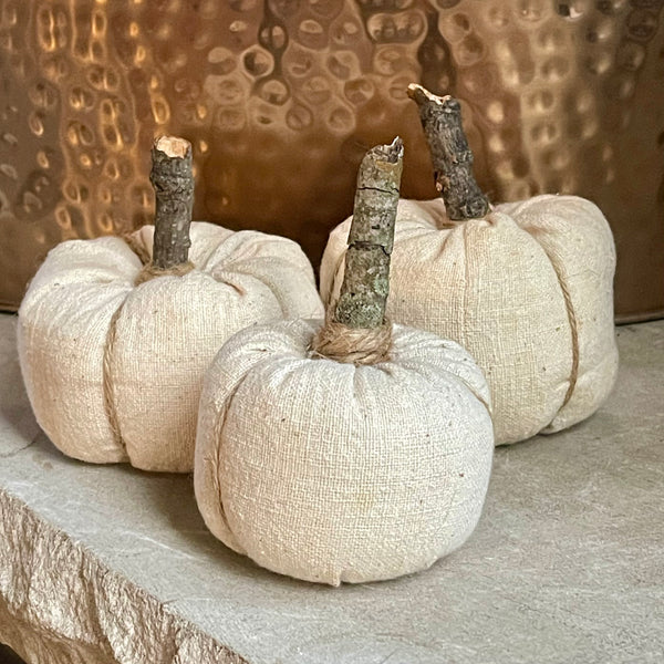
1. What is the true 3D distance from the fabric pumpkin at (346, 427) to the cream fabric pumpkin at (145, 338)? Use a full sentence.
The distance of the fabric pumpkin at (346, 427) from the cream fabric pumpkin at (145, 338) is about 10.1cm.
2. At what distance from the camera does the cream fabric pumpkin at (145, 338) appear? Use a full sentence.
The picture puts the cream fabric pumpkin at (145, 338) at a depth of 59.2cm.
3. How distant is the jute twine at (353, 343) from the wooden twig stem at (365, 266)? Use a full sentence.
The jute twine at (353, 343) lies at a distance from the wooden twig stem at (365, 266) of about 2.4cm.
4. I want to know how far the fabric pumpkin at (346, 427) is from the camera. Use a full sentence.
The range from the camera to the fabric pumpkin at (346, 427) is 51.9cm.
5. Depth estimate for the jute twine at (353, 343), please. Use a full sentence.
The jute twine at (353, 343) lies at roughly 54.8cm from the camera.
